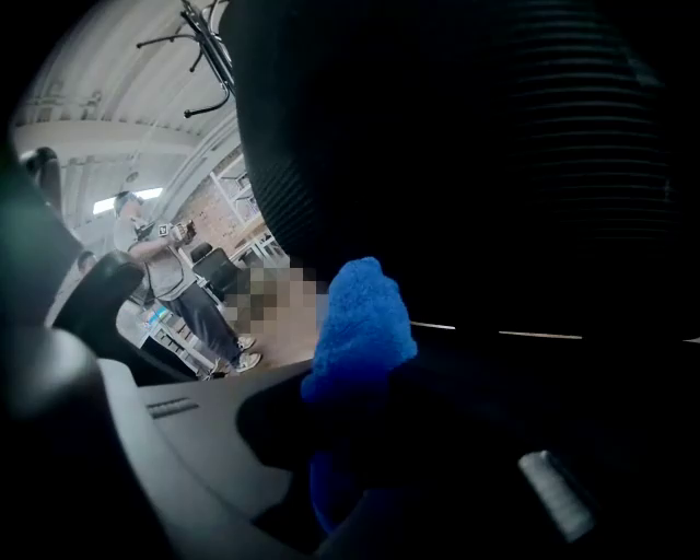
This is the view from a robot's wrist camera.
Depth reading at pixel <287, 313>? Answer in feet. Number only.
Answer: 4.8
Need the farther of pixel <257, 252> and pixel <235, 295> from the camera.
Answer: pixel <257, 252>
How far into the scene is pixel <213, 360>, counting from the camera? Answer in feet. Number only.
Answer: 4.2
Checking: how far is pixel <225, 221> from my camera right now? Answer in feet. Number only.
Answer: 8.5
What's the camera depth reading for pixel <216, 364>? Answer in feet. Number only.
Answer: 4.0
